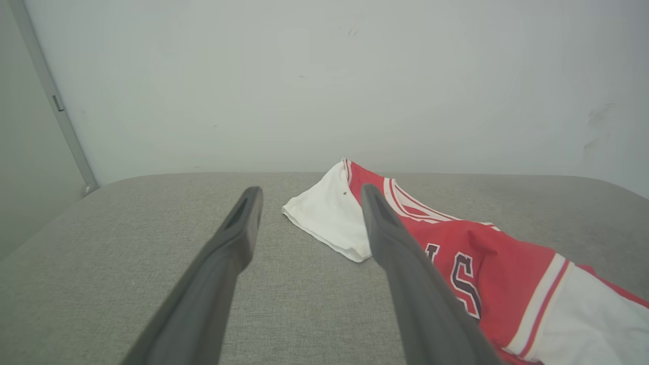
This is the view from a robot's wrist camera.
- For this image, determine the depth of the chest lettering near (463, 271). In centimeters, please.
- It's roughly 23.7 cm from the lens.
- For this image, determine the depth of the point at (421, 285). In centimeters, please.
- It's roughly 6.3 cm from the lens.
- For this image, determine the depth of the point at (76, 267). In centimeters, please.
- It's roughly 26.3 cm from the lens.
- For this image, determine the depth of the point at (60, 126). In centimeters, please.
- It's roughly 54.0 cm from the lens.
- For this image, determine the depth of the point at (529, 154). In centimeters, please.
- It's roughly 69.2 cm from the lens.
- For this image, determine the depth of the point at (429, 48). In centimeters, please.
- It's roughly 54.3 cm from the lens.
